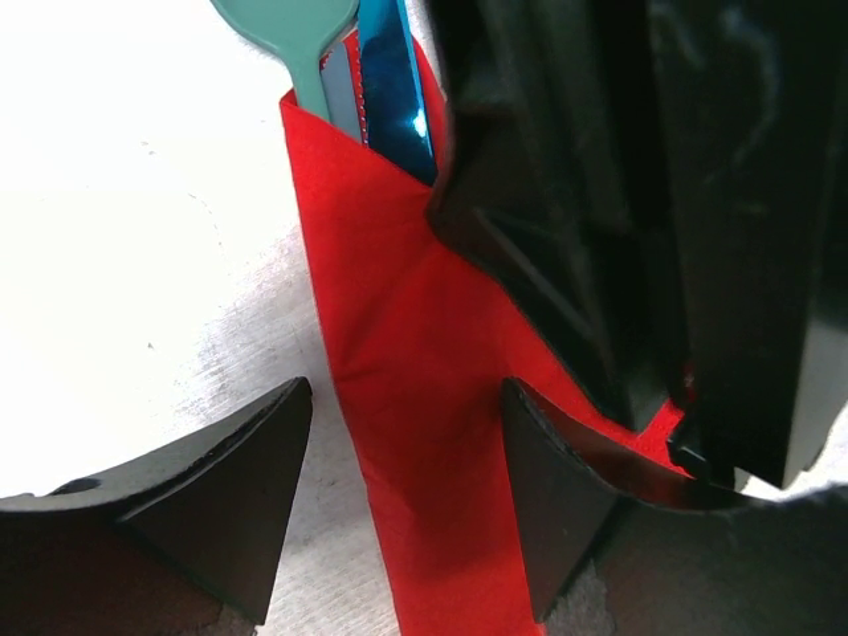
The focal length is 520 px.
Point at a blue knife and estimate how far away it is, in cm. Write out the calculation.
Location: (392, 96)
Opposite edges: (363, 98), (422, 87)
Span in pixels = √((422 - 363)² + (98 - 87)²) = 60 px
Real span ≈ 1.7 cm
Distance from the camera = focal length × real span / span in pixels = 520 × 1.7 / 60 = 14.7 cm
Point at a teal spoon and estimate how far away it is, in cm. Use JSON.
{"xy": [296, 29], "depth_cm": 13.3}
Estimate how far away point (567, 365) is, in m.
0.105
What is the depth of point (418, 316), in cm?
13.7
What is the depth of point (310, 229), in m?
0.135
